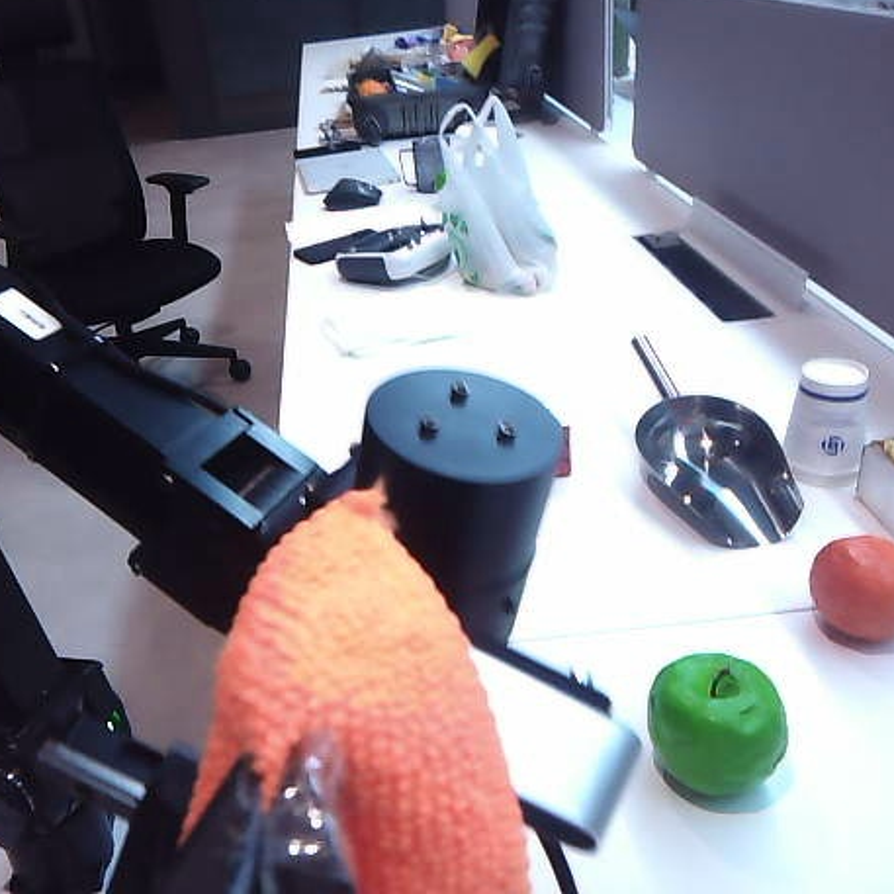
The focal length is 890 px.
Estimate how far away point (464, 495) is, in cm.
25.3
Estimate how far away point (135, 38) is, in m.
5.845
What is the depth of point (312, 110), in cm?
277.0
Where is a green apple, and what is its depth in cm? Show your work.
Pixel: (715, 709)
Endpoints: (717, 654), (717, 795)
Size in pixels = 795 - 654 = 141 px
True size ≈ 8.1 cm
Depth = focal length × true size / size in pixels = 890 × 8.1 / 141 = 51.1 cm
